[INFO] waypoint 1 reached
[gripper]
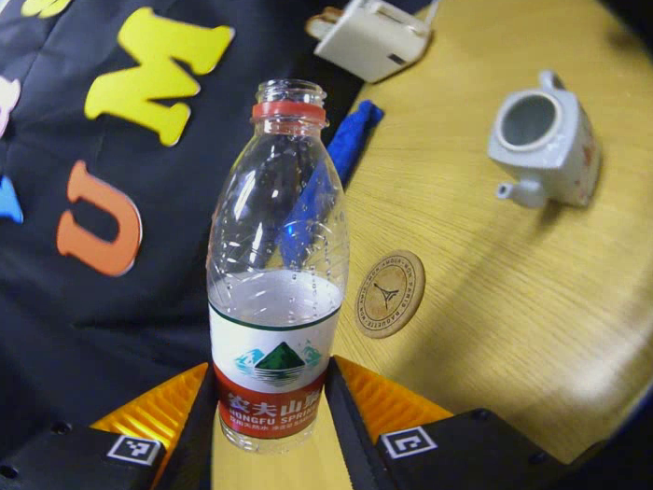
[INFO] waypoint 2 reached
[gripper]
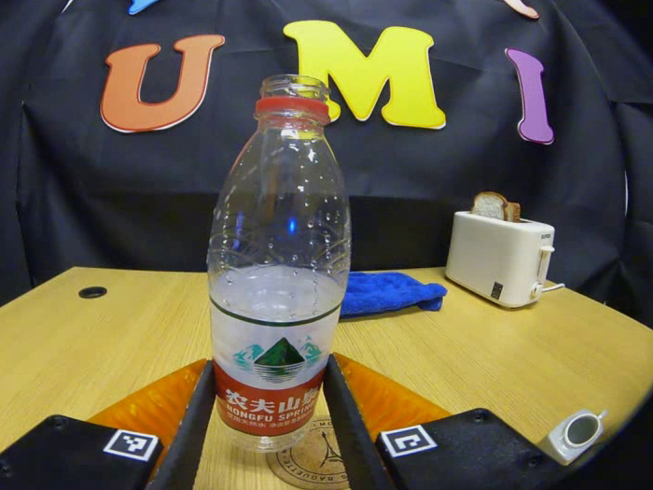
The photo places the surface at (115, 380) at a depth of 19.6 cm.
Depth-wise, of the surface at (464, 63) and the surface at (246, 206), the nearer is the surface at (246, 206).
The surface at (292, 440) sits 13.2 cm from the camera.
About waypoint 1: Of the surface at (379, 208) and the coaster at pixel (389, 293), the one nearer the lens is the coaster at pixel (389, 293).
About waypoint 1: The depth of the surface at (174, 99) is 50.1 cm.
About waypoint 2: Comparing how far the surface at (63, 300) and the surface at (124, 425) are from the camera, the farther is the surface at (63, 300).
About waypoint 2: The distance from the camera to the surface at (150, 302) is 36.6 cm.
